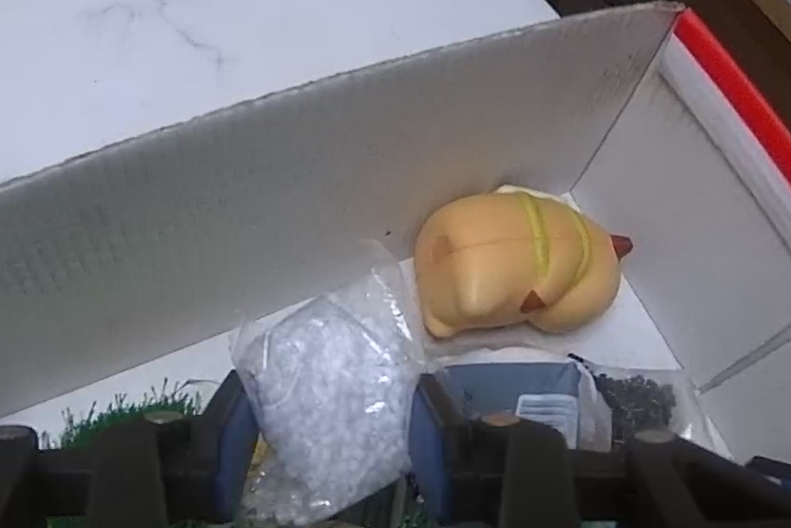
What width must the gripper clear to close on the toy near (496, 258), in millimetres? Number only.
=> 42
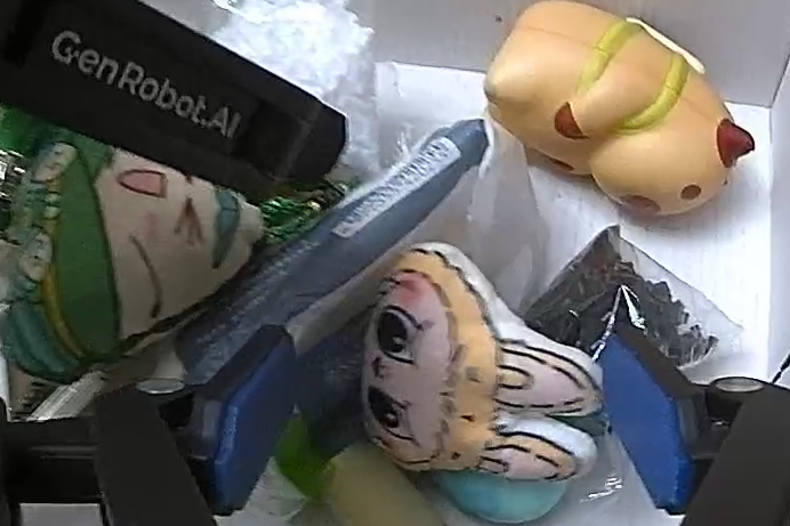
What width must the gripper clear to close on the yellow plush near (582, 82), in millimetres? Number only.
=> 44
